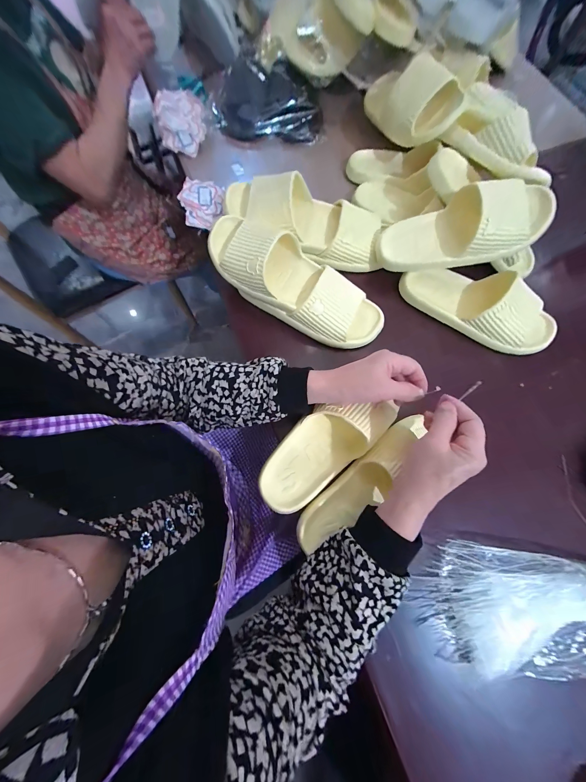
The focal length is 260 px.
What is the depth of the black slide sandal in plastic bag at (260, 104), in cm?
59.2
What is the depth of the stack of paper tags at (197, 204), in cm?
51.7
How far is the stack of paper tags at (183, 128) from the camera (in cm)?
56.5
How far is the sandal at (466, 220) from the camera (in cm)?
41.9
